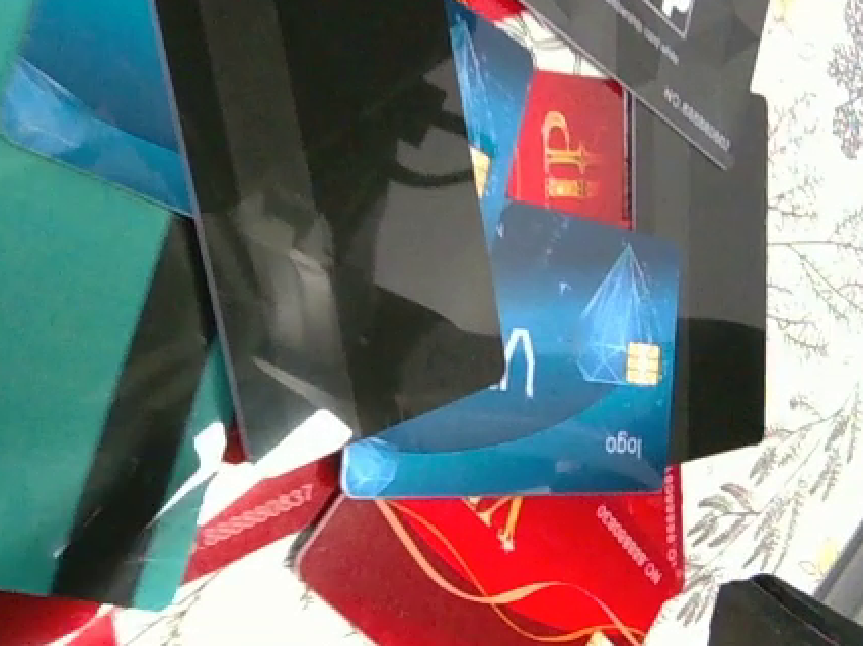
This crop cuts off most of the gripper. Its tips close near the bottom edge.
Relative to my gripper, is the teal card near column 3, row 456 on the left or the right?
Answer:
Left.
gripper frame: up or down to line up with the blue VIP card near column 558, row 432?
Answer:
Down.
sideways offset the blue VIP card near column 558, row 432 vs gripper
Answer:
Right 0.041 m.
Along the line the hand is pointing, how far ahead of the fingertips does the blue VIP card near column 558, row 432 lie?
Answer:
About 0.070 m.
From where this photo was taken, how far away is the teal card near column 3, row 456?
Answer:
About 0.112 m.
